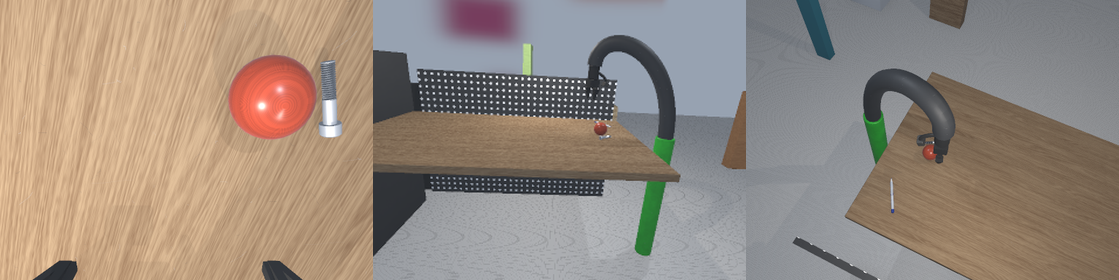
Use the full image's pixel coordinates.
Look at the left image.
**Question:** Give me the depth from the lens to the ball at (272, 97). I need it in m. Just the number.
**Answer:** 0.169

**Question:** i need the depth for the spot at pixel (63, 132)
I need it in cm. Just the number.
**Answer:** 24.7

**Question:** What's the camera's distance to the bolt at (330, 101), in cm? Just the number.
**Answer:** 22.0

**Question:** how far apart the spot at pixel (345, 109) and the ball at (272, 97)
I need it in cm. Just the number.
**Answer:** 11.5

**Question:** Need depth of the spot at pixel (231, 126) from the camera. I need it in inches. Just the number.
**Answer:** 9.6

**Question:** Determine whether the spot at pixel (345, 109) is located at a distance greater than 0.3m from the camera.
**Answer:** No

